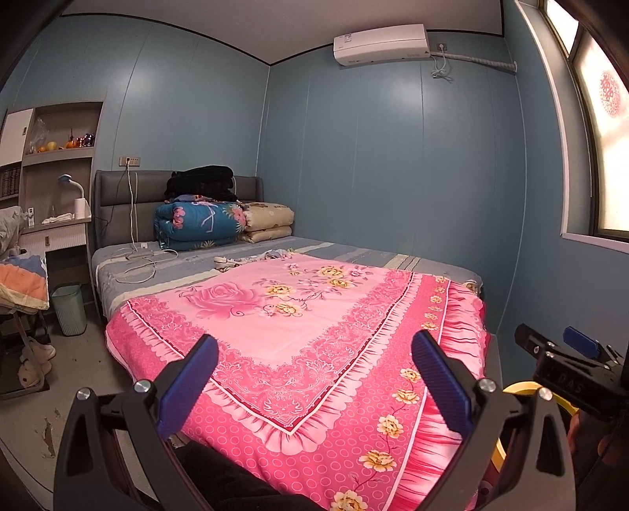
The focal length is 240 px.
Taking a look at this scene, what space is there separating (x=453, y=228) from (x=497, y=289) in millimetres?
584

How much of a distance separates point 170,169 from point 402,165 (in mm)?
2019

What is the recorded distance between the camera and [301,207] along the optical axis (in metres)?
2.372

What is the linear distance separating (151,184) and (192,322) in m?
1.606

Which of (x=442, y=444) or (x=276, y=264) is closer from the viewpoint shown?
(x=442, y=444)

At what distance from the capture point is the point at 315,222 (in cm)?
229.8

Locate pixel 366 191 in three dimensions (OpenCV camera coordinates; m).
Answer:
(0.436, -0.640, 1.955)

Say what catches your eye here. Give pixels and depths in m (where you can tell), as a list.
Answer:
- white air conditioner [380, 44]
- green waste basket [70, 309]
- bed [299, 307]: 0.821 m
- window [602, 130]
- grey floor [75, 377]
- grey headboard [130, 204]: 1.457 m

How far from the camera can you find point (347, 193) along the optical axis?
2056 millimetres

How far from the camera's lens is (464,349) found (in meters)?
0.556

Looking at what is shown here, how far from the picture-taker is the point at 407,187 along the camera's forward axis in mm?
1742

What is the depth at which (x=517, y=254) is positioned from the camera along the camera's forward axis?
1307 mm

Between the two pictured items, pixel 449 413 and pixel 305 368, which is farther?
pixel 305 368

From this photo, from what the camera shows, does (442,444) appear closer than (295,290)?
Yes

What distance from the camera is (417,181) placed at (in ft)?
5.535

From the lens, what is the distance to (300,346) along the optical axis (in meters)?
0.588

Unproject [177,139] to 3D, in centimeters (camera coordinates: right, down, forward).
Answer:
(-127.6, -118.4, 174.7)

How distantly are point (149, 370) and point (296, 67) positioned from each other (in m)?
3.027
